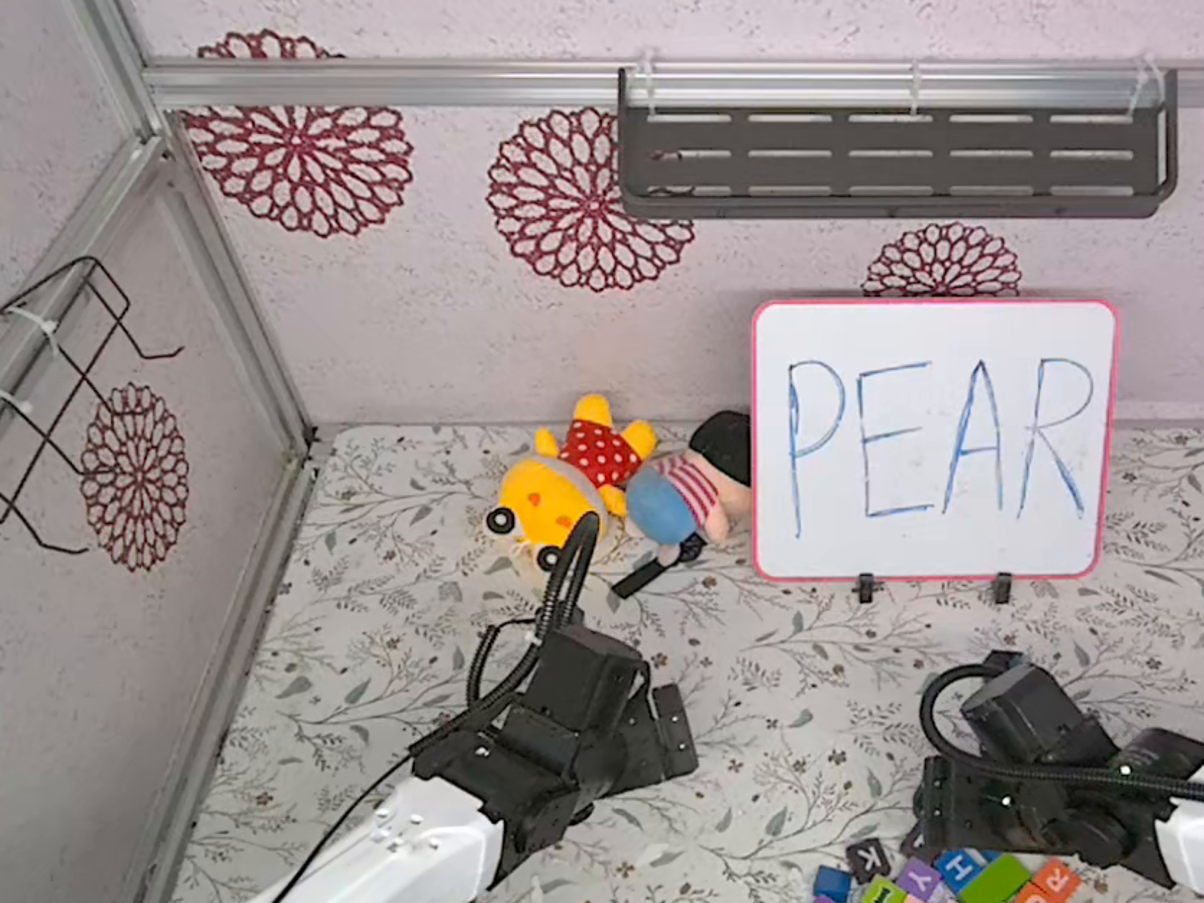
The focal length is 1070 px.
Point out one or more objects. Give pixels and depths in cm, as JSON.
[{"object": "pink striped plush doll", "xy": [703, 488], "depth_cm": 108.8}, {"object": "orange R block", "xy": [1054, 883], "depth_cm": 88.7}, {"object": "pink framed whiteboard", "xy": [892, 438], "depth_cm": 103.4}]
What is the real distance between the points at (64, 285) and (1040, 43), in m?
0.82
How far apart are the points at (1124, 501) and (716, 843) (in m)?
0.59
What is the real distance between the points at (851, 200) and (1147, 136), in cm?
26.8
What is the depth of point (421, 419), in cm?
126.1
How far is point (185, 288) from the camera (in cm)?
106.6
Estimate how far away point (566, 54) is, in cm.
93.9
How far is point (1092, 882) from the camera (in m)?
0.90
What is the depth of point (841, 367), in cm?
101.5
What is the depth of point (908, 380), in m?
1.02
